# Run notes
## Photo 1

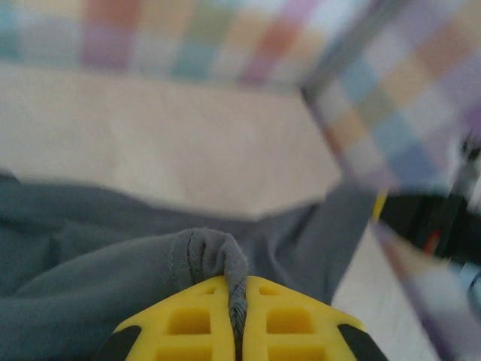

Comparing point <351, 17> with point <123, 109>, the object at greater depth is point <351, 17>.
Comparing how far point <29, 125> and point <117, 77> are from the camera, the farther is point <117, 77>.
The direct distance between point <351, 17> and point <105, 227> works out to 67.7 cm.
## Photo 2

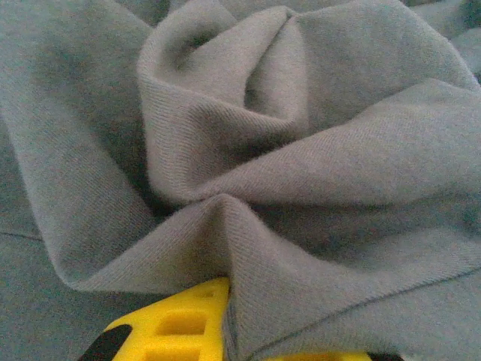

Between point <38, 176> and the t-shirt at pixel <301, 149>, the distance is 7.2 cm.
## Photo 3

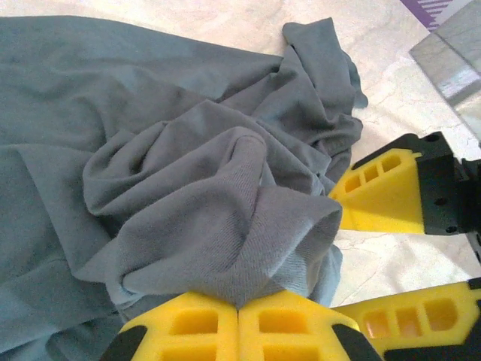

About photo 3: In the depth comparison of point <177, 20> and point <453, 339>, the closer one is point <453, 339>.
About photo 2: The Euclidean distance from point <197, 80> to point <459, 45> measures 16.7 cm.
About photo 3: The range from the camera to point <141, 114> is 27.4 cm.
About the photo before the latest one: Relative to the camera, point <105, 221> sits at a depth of 8.3 cm.
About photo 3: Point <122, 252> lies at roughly 10.7 cm from the camera.
